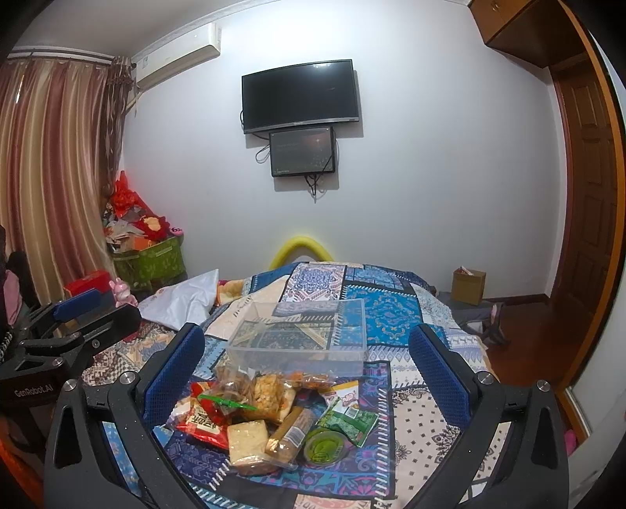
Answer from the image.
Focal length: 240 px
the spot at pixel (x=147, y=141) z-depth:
158.0 centimeters
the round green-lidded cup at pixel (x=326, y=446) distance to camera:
23.7 centimeters
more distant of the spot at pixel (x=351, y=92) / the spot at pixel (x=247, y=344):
The spot at pixel (x=351, y=92)
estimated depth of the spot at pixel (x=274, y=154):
137.6 centimeters
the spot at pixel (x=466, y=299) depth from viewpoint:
119.2 centimeters
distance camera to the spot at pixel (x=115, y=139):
147.3 centimeters
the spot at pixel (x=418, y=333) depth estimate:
10.1 centimeters
